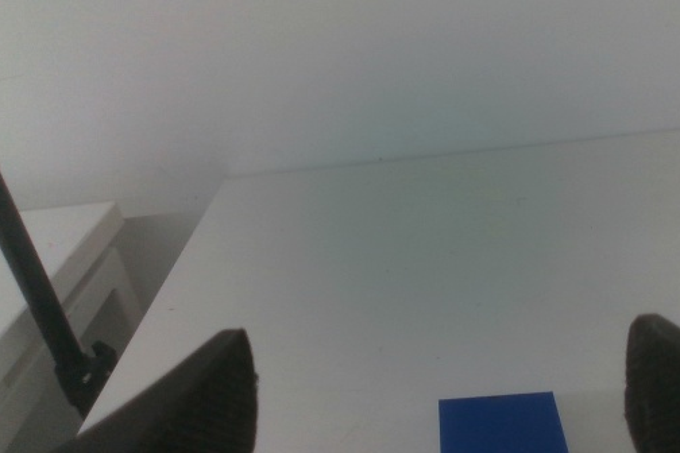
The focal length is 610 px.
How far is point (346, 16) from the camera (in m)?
0.559
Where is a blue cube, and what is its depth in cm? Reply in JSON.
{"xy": [503, 421], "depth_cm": 25.6}
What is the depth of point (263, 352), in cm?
39.3
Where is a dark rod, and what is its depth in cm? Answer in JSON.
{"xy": [35, 291], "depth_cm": 44.9}
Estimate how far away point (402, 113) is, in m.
0.602
